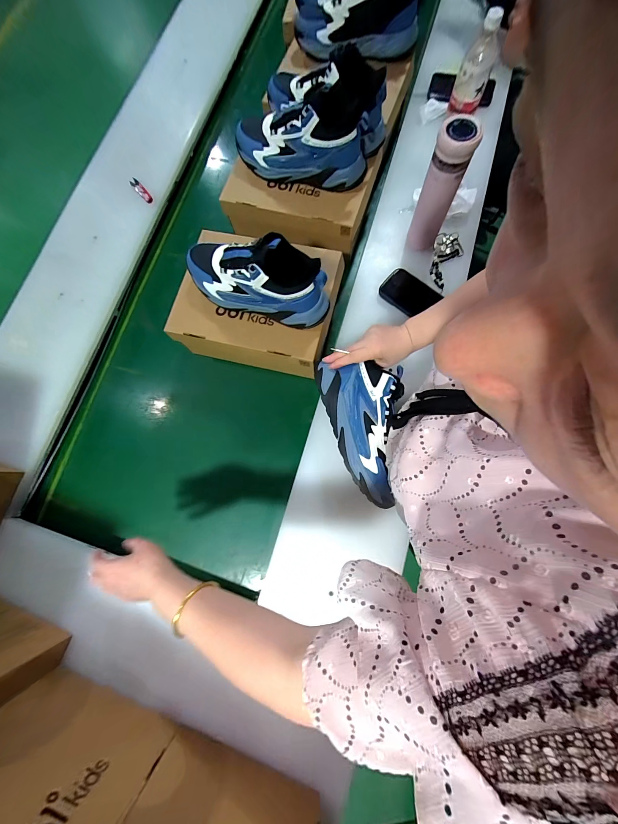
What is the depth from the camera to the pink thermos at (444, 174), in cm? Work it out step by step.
Edge pixels: (471, 115), (409, 250)
Real span across the line of sight ≈ 29.3 cm
Span in pixels = √((471 − 409)² + (250 − 115)²) = 149 px
Focal length ≈ 290 px
Depth = focal length × real span ÷ span in pixels = 290 × 29.3 ÷ 149 = 57.0 cm
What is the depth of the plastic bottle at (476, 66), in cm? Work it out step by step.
Edge pixels: (500, 6), (457, 113)
Real span across the line of sight ≈ 25.9 cm
Span in pixels = √((500 − 457)² + (113 − 6)²) = 115 px
Depth = focal length × real span ÷ span in pixels = 290 × 25.9 ÷ 115 = 65.3 cm
